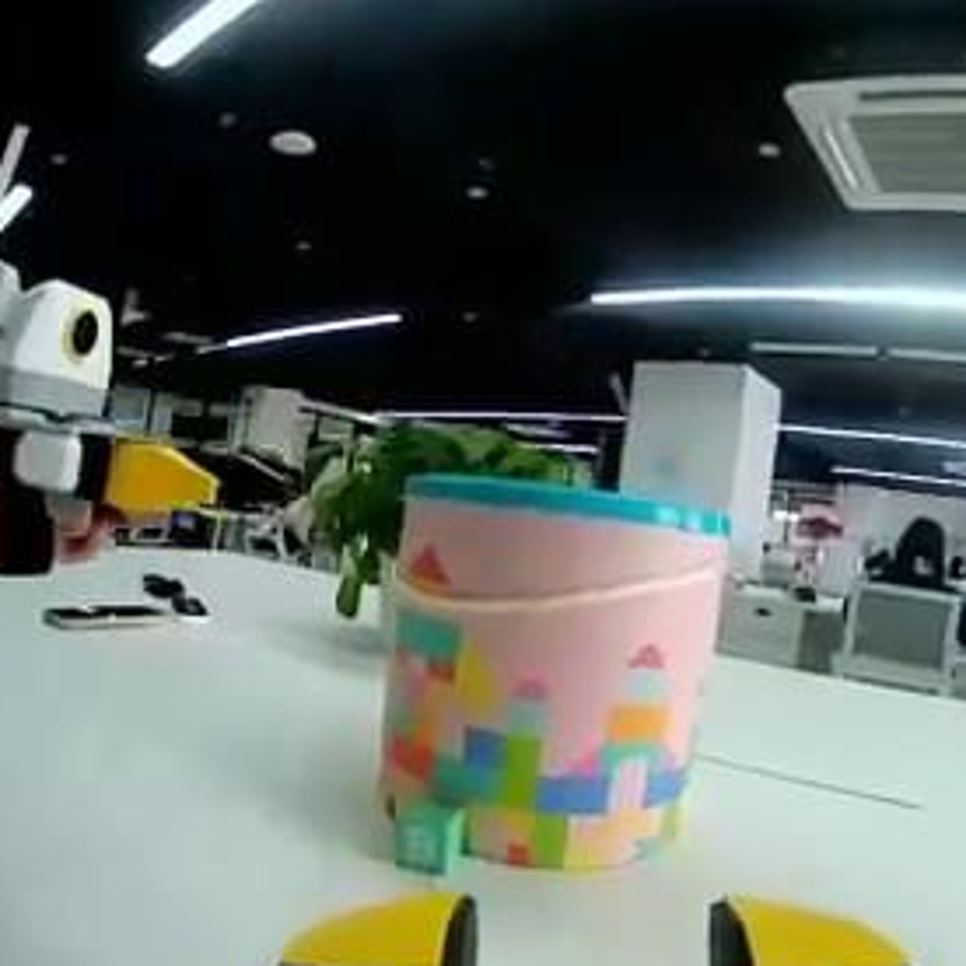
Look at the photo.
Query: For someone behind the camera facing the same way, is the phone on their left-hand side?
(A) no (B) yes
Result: B
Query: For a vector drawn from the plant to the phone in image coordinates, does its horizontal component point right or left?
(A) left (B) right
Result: A
